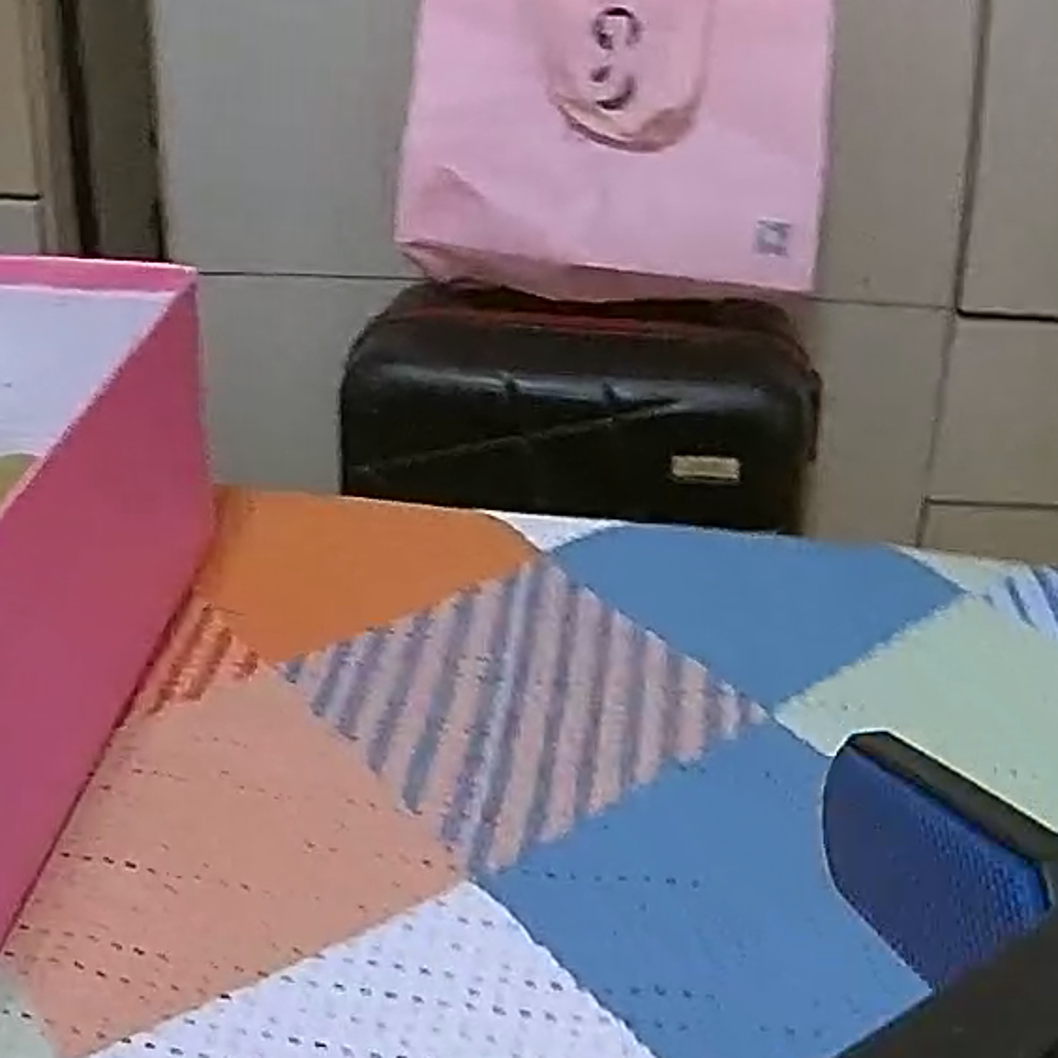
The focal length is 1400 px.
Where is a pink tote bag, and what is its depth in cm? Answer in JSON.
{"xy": [618, 120], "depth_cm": 102.1}
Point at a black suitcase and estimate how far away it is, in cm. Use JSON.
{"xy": [471, 400], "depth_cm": 103.0}
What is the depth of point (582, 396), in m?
1.01
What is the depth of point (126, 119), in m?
1.45
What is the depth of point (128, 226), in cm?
149.8
